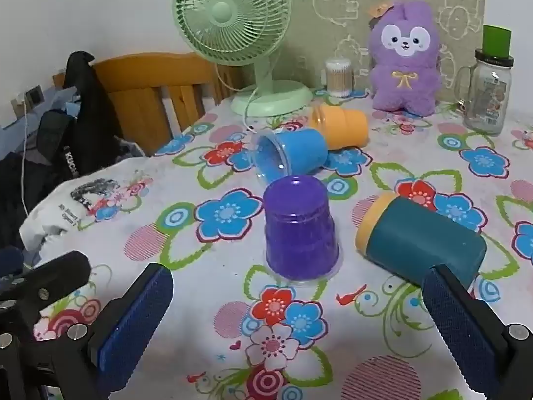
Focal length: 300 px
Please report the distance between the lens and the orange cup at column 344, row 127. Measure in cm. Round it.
~41 cm
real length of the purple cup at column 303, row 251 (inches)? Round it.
~4 in
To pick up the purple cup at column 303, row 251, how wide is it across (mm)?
~57 mm
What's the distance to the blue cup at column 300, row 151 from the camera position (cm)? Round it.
~35 cm
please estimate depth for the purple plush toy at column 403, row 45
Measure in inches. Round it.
~19 in
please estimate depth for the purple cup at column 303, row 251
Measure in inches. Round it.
~10 in
